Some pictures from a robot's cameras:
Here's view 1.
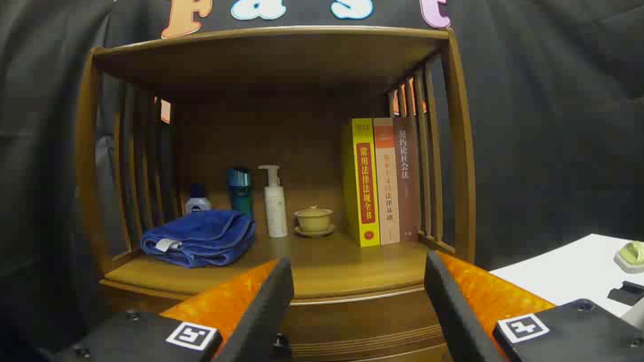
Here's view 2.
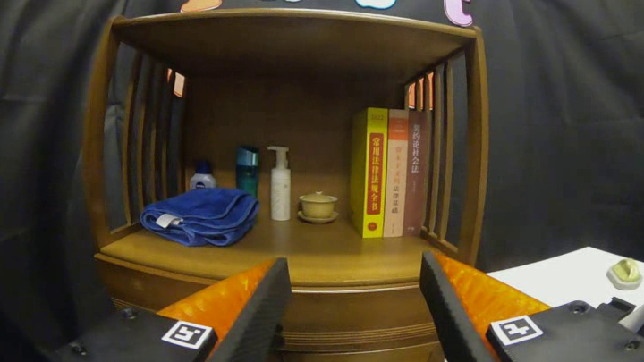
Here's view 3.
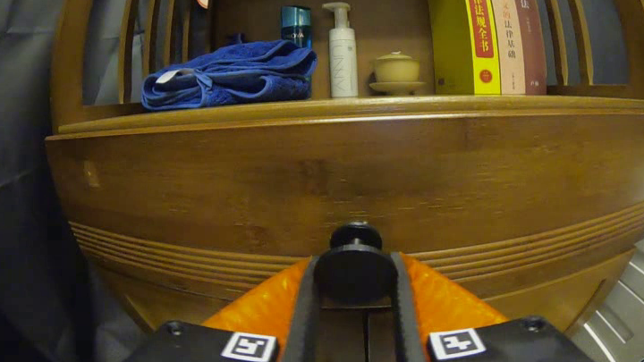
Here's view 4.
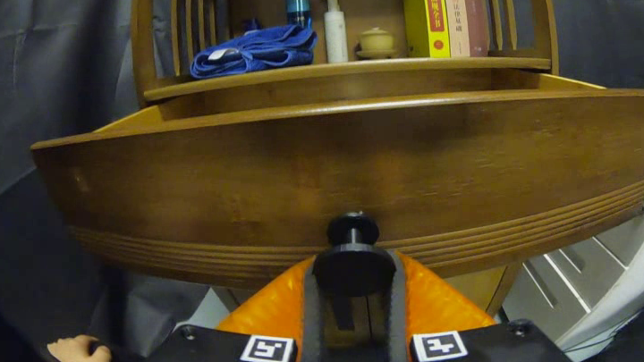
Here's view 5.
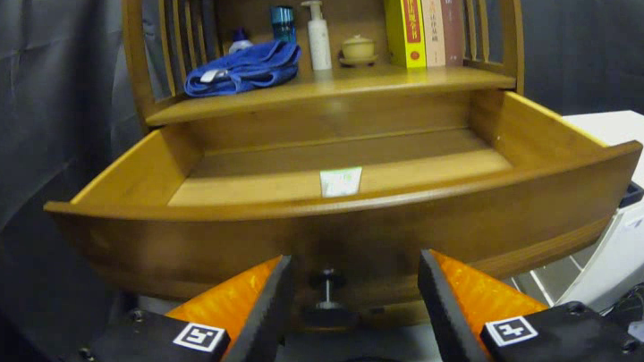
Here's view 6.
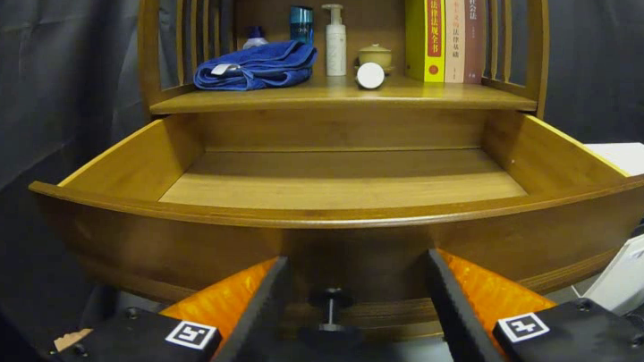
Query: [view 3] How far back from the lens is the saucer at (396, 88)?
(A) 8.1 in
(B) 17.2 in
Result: (B)
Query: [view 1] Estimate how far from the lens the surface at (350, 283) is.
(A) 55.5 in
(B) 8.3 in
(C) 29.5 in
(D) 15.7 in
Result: (D)
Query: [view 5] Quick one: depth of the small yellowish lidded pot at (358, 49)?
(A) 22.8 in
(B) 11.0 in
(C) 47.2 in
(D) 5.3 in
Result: (A)
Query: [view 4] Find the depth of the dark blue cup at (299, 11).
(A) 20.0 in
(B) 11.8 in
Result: (A)
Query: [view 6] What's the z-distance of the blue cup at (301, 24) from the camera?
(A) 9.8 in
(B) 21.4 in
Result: (B)
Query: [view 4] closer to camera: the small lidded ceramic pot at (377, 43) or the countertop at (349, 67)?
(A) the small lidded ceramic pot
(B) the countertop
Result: (B)
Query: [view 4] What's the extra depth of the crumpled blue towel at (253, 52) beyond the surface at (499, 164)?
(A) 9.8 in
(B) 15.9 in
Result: (A)
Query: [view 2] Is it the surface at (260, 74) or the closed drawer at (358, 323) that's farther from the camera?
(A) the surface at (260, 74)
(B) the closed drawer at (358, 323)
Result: (A)
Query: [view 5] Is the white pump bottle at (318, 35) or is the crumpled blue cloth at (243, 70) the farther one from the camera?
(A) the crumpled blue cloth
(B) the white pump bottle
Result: (B)
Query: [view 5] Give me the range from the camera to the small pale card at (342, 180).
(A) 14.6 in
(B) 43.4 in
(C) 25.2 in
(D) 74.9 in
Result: (A)
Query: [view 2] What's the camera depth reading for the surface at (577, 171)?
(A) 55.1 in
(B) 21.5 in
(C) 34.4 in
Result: (C)
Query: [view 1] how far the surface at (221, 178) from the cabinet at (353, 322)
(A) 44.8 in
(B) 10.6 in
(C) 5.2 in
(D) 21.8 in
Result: (D)
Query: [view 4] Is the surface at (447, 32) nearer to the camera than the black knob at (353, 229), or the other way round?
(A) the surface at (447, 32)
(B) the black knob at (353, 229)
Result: (B)
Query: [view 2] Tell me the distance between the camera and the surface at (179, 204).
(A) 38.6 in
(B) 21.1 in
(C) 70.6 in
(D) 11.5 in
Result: (B)
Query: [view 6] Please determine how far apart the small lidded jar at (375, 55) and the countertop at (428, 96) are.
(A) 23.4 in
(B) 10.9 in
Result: (B)
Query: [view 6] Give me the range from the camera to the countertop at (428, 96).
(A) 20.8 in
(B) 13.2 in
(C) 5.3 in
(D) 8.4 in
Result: (B)
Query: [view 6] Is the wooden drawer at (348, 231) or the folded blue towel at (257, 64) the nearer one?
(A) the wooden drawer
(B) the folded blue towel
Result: (A)
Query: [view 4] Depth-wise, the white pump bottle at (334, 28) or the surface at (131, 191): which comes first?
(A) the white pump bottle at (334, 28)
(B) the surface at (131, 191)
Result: (B)
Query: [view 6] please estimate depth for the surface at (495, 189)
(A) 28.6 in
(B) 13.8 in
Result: (B)
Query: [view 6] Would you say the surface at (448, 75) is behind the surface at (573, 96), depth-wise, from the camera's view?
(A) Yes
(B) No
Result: (B)
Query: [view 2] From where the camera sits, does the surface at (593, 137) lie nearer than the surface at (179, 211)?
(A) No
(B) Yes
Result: (A)
